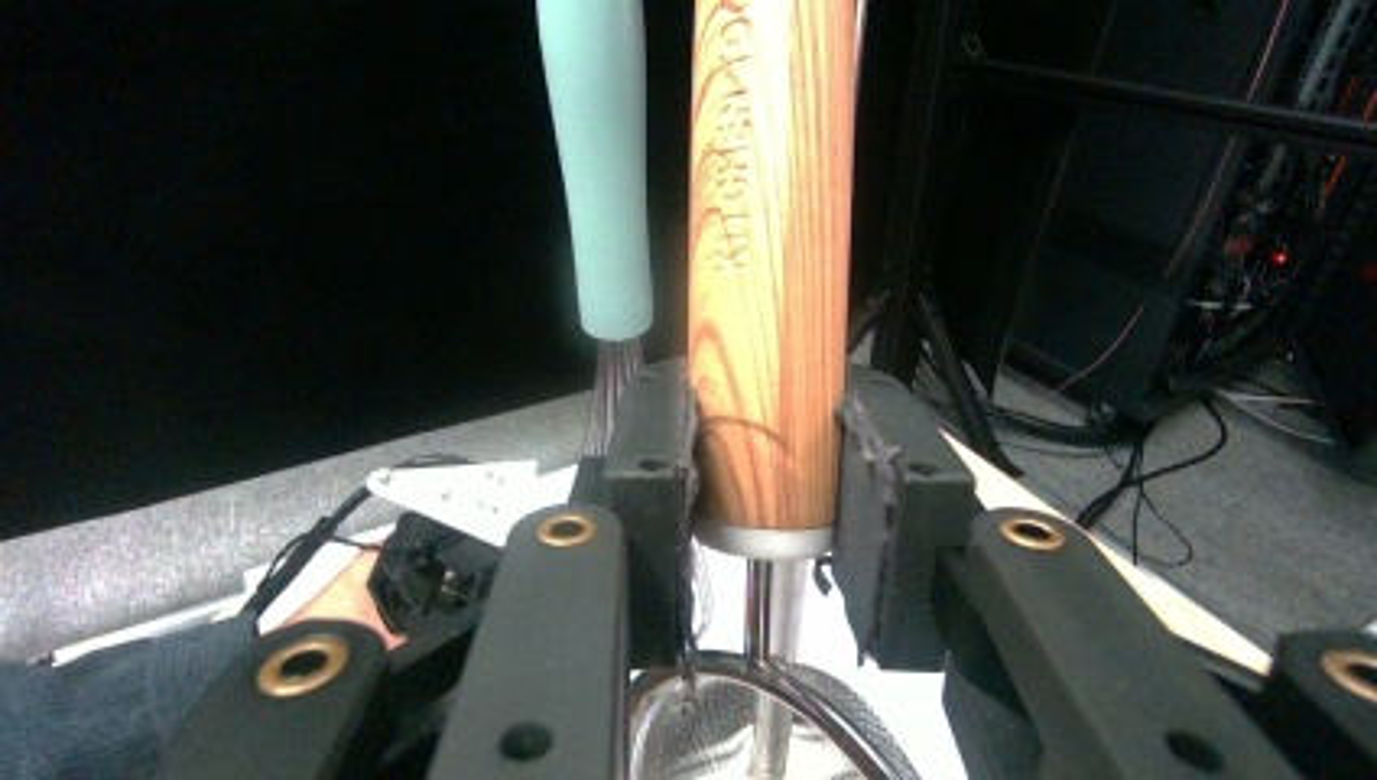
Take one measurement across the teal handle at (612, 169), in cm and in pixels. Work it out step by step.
True span: about 2.2 cm
Endpoints: (560, 171), (645, 169)
Apparent span = sqrt((645 - 560)^2 + (171 - 169)^2) = 85 px
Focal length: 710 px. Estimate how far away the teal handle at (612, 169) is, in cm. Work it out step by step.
Distance = focal length * true span / apparent span = 710 * 2.2 / 85 = 18.4 cm
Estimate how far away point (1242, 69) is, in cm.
116.9
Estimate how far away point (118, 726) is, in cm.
32.0
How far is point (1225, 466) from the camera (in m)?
1.510
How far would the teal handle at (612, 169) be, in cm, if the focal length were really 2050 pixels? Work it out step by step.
Distance = focal length * true span / apparent span = 2050 * 2.2 / 85 = 53.1 cm
